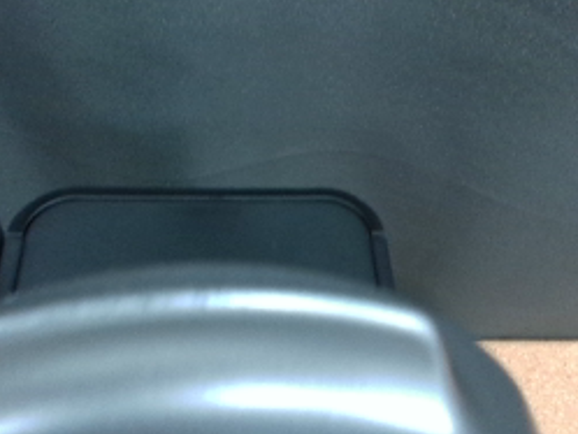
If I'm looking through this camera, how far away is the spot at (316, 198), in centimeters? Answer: The spot at (316, 198) has a depth from the camera of 23.9 centimeters.
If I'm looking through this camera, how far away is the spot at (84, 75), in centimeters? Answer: The spot at (84, 75) has a depth from the camera of 32.3 centimeters.
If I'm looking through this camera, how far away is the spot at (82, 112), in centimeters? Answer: The spot at (82, 112) has a depth from the camera of 34.6 centimeters.
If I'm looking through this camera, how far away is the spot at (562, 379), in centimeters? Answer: The spot at (562, 379) has a depth from the camera of 54.7 centimeters.
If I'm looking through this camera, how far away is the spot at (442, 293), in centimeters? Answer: The spot at (442, 293) has a depth from the camera of 50.6 centimeters.
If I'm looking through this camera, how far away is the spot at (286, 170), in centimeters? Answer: The spot at (286, 170) has a depth from the camera of 39.8 centimeters.
